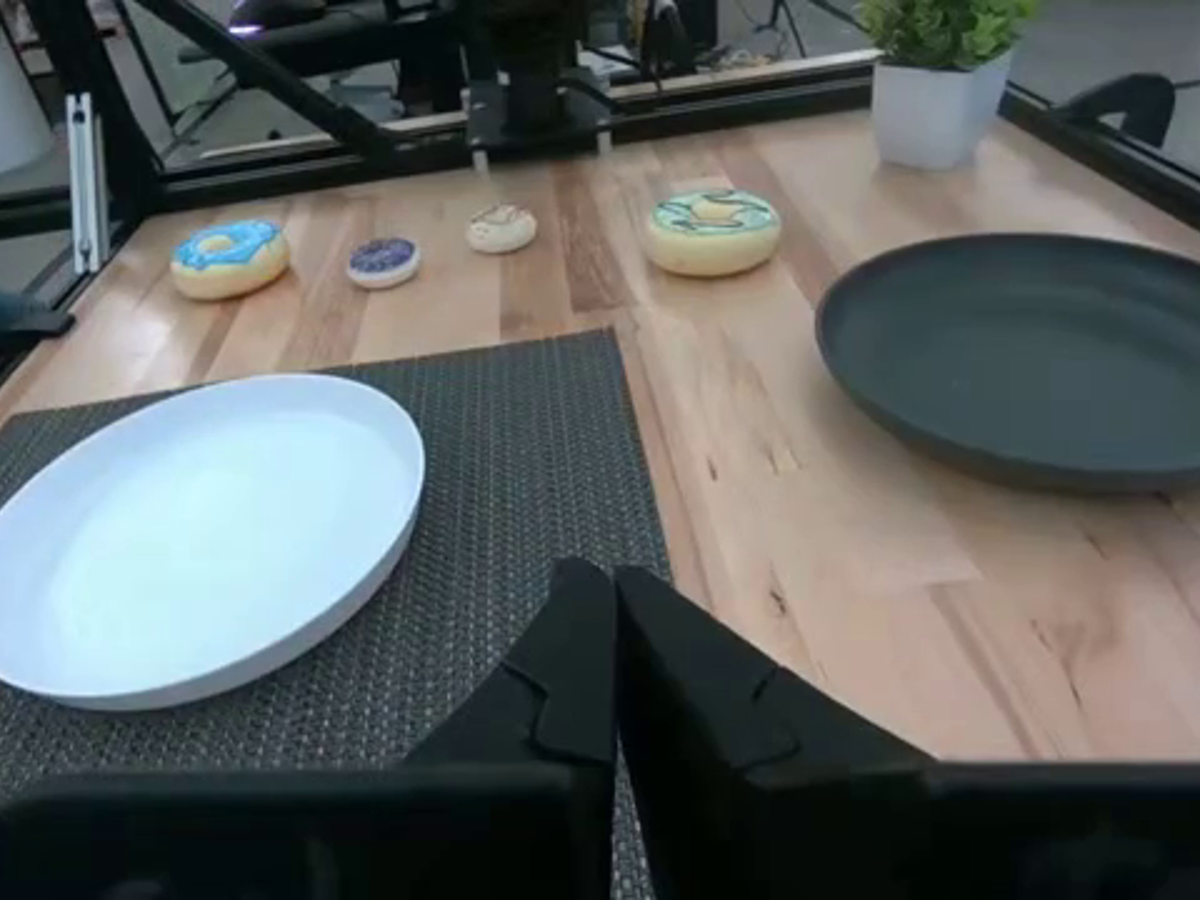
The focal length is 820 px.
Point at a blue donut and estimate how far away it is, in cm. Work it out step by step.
Position in the image: (248, 236)
Endpoints: (175, 250), (276, 238)
Size in pixels = √((276 − 175)² + (250 − 238)²) = 102 px
Real size ≈ 7.1 cm
Distance from the camera = focal length × real size / size in pixels = 820 × 7.1 / 102 = 57.1 cm
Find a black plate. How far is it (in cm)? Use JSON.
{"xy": [1076, 363], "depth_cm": 36.8}
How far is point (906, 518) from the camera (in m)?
0.316
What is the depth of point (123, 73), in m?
0.692
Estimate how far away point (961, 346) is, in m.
0.391
